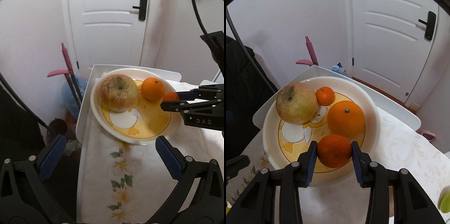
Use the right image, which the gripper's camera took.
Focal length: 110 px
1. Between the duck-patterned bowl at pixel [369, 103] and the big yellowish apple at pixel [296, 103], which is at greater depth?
duck-patterned bowl
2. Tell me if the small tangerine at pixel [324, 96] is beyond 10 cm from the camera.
Yes
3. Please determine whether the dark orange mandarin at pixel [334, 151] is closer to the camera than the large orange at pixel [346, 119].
Yes
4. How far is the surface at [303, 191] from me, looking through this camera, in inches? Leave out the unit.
5
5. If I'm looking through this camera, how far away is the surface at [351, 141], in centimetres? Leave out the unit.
16
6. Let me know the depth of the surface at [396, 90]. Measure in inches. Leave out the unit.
42
